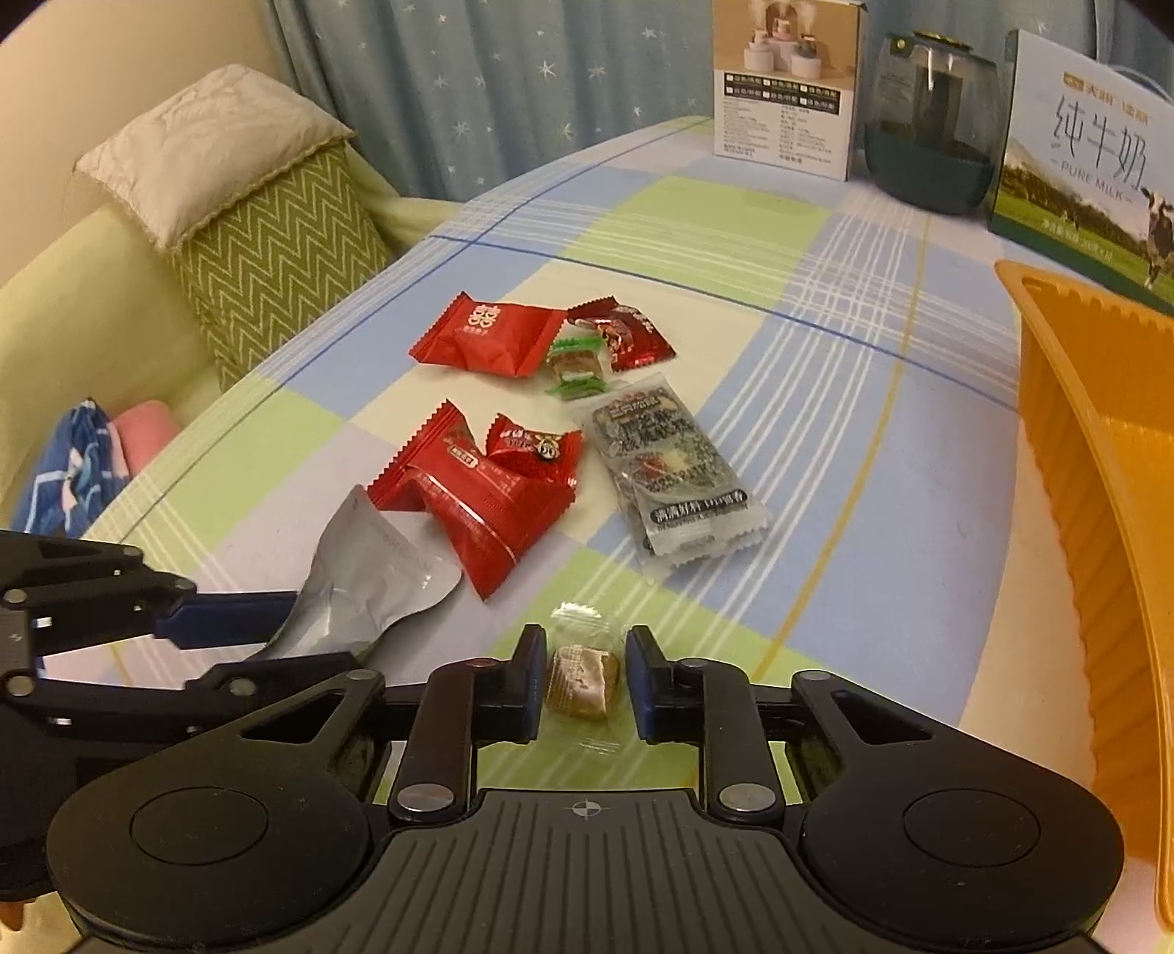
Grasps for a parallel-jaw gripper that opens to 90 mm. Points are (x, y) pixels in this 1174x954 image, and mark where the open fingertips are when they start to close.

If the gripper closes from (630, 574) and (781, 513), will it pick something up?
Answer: Yes

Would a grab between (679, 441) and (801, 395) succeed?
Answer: No

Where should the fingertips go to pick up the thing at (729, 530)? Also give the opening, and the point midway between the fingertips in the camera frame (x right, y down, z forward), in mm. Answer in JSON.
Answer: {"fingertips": [[587, 511], [730, 449]], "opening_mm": 62, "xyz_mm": [29, -11, 207]}

